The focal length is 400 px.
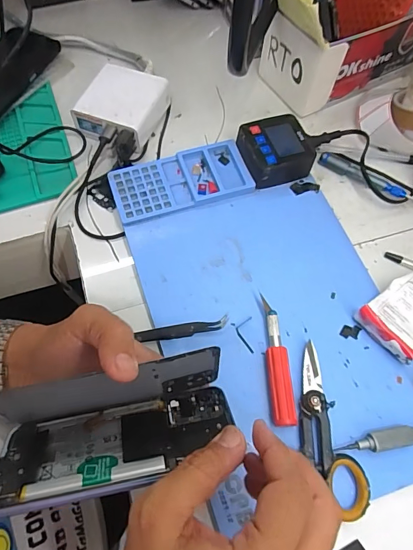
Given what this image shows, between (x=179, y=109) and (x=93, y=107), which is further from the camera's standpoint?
(x=179, y=109)

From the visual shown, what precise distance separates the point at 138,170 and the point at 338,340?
0.28 m

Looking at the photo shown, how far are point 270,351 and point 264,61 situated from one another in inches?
14.93

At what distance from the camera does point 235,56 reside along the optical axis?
15.86 inches

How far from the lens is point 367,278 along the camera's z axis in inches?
16.68

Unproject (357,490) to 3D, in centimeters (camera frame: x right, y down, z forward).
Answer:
(11.9, 17.4, 31.8)

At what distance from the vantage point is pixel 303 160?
0.45m

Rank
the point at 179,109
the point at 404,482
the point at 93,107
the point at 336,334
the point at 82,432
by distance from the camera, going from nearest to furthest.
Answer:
the point at 82,432 → the point at 404,482 → the point at 336,334 → the point at 93,107 → the point at 179,109

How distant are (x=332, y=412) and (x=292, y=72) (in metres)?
0.39

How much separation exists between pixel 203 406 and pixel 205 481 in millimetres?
80

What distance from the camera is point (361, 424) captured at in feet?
1.14

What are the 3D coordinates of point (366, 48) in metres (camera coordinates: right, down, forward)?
(0.177, -0.253, 0.472)

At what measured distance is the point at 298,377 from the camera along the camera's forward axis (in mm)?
356

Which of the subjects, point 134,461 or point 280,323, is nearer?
point 134,461

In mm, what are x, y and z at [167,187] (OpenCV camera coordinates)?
(-44, -95, 441)

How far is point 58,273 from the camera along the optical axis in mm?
471

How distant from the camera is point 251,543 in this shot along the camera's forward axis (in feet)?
0.59

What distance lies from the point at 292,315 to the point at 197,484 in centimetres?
21.1

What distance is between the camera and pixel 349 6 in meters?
0.50

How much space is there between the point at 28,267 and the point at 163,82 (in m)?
0.27

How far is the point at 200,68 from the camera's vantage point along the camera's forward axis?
0.57 meters

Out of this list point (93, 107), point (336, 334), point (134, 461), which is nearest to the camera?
point (134, 461)

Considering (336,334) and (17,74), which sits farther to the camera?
(17,74)
